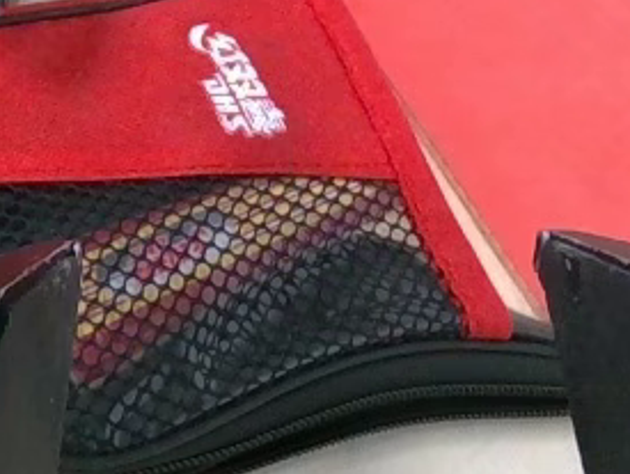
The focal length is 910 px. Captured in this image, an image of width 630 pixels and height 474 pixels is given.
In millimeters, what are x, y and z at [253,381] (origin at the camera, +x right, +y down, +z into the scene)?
(-13, 30, 189)

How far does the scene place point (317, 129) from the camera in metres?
0.22

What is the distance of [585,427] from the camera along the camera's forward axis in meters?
0.10

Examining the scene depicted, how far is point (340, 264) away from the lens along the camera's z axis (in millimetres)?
206

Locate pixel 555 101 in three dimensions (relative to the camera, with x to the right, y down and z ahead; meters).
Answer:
(0.062, -0.036, 0.242)

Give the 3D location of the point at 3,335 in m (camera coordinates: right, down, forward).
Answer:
(-0.026, 0.008, 0.073)

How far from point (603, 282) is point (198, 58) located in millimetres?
145

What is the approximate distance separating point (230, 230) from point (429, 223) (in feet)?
0.16

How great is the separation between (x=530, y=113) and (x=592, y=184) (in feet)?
0.08

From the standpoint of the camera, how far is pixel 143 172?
0.20 meters

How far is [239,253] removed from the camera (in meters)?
0.20

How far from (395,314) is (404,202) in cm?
2.8

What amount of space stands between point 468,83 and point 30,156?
115mm

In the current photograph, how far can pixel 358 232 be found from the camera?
0.691 feet

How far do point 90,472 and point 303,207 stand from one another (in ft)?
0.24

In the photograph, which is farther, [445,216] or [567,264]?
[445,216]

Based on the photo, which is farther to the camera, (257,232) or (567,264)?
(257,232)

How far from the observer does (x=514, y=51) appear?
24.6cm

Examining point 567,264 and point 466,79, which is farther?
point 466,79

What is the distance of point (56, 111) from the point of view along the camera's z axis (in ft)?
0.65

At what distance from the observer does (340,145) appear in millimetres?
218
